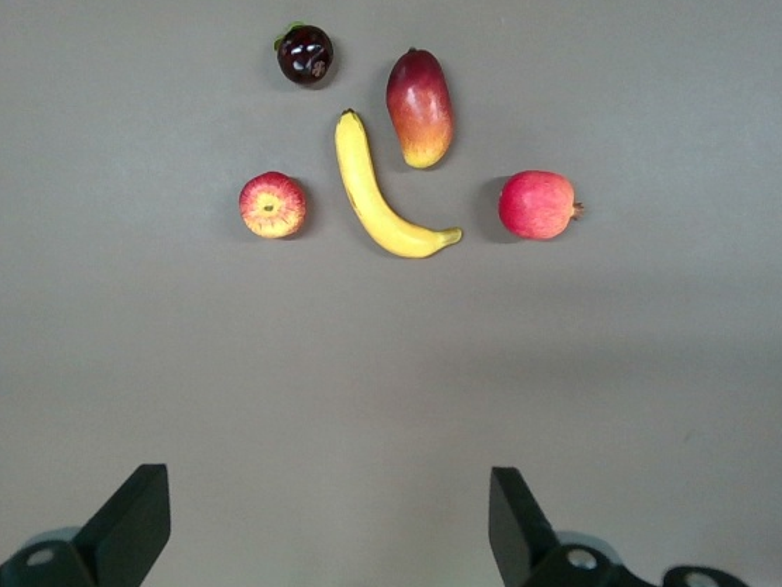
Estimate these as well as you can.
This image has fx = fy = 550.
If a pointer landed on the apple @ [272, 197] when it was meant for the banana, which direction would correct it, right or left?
right
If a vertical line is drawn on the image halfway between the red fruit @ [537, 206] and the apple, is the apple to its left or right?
left
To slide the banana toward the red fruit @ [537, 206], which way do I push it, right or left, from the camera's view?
right
